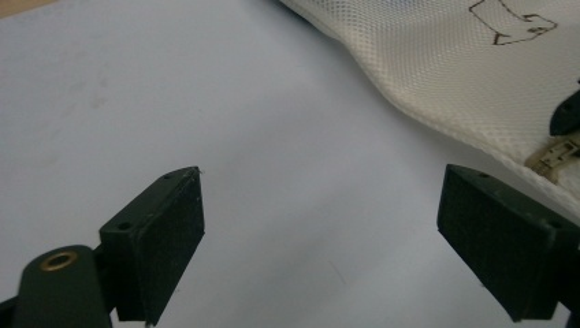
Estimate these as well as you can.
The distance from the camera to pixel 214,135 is 8 in.
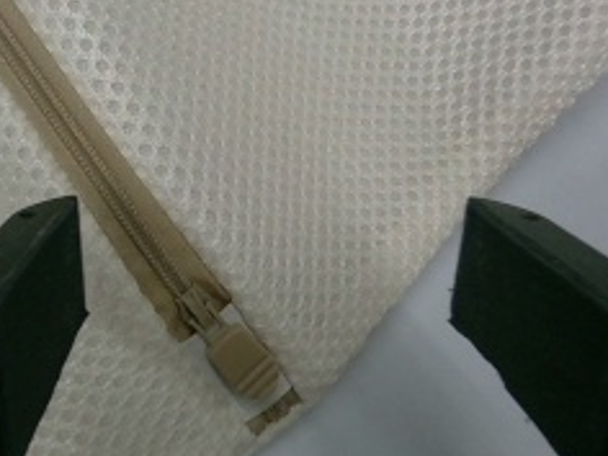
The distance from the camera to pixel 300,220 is 5 in.
